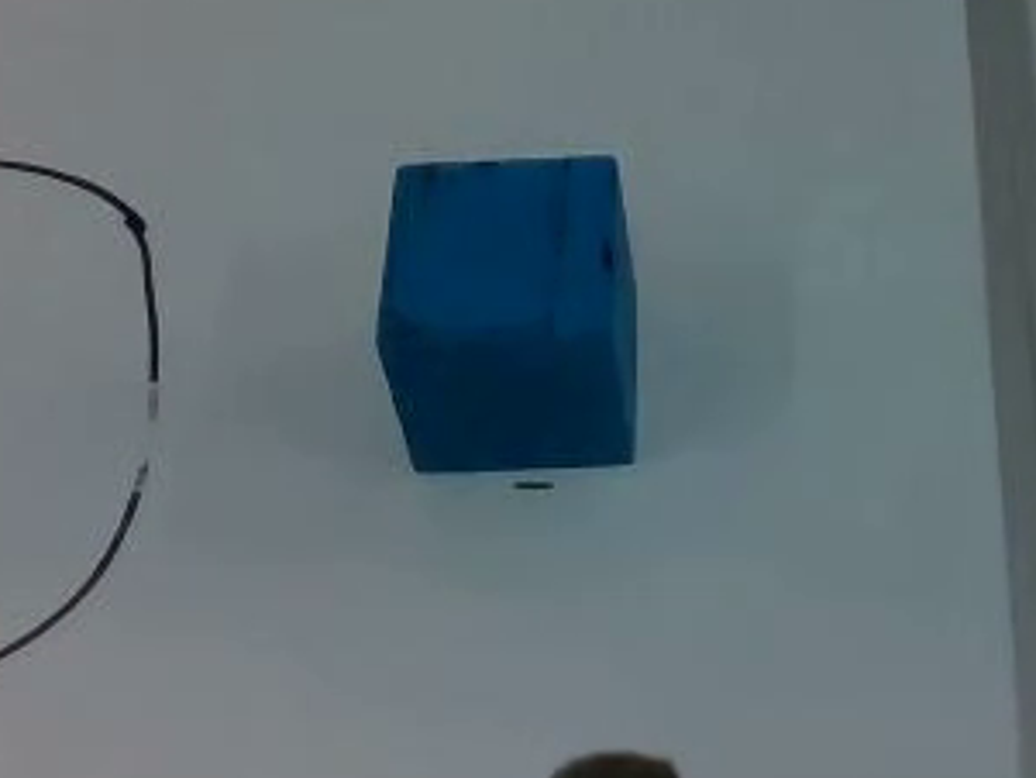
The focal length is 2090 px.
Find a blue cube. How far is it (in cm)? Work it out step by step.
Location: (511, 294)
Edges: (507, 163), (507, 469)
Apparent size = 469 − 163 = 306 px
True size ≈ 6.7 cm
Depth = focal length × true size ÷ apparent size = 2090 × 6.7 ÷ 306 = 45.8 cm
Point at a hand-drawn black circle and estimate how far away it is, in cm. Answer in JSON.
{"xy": [12, 166], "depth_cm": 53.3}
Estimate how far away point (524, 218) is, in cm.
44.0
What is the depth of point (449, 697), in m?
0.43
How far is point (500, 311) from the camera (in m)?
0.42
